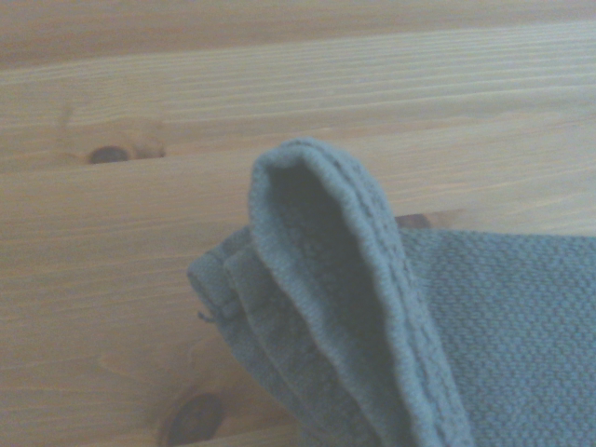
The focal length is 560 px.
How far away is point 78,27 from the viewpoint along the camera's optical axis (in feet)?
0.984

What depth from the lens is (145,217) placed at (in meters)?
0.279

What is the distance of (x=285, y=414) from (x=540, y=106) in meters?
0.221

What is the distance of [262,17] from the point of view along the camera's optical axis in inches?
12.39

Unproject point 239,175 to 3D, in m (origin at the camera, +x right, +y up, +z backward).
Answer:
(-0.029, 0.028, -0.291)

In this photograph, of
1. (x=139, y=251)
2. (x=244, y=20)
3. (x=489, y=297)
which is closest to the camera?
(x=489, y=297)

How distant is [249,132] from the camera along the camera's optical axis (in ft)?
0.977

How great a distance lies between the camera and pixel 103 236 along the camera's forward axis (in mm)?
275

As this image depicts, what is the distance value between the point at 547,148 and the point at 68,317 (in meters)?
0.266

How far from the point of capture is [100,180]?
0.924 feet

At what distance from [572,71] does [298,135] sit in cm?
16.8

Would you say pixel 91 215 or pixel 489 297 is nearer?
pixel 489 297

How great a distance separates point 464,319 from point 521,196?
107 mm

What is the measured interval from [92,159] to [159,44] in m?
0.073

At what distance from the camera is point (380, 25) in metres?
0.322

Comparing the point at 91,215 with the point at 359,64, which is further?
the point at 359,64

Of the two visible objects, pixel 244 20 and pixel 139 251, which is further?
pixel 244 20

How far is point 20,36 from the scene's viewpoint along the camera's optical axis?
295mm

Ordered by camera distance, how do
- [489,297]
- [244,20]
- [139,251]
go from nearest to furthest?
[489,297] → [139,251] → [244,20]

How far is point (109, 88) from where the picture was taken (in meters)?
0.294

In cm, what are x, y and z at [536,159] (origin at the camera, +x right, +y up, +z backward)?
(13.4, 3.9, -31.4)

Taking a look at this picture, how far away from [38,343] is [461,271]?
19.2cm

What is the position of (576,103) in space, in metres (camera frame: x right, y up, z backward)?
(0.161, 0.073, -0.326)
